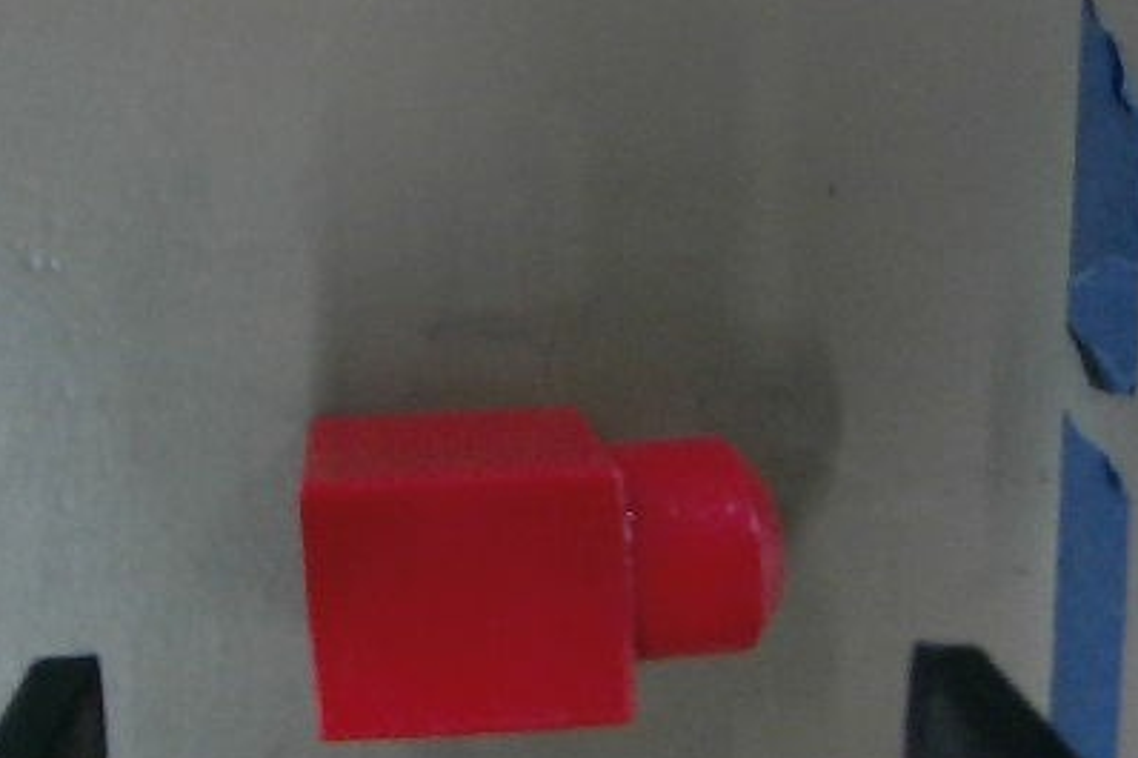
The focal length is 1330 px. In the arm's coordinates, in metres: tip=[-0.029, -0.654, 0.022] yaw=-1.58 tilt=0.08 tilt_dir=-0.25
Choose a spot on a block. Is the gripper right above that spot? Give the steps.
Block: pixel (487, 579)
Going straight down, the gripper lands at: (499, 685)
Offset right in the image ≈ -0.002 m
Offset up in the image ≈ 0.017 m
Image right, in the arm's axes = (cos(yaw), sin(yaw)) = (cos(-1.58), sin(-1.58)) = (-0.009, -1.000)
Image up, in the arm's axes = (-sin(yaw), cos(yaw)) = (1.000, -0.009)
Move = offset right × image right + offset up × image up = -0.002 × (-0.009, -1.000) + 0.017 × (1.000, -0.009) = (0.017, 0.002) m
New position = tip + move = (-0.029, -0.654) + (0.017, 0.002) = (-0.012, -0.652) m
Distance to move = √(0.017² + 0.002²) = 0.017 m
Lined up (within 0.02 m)? 0.017 < 0.02, so yes
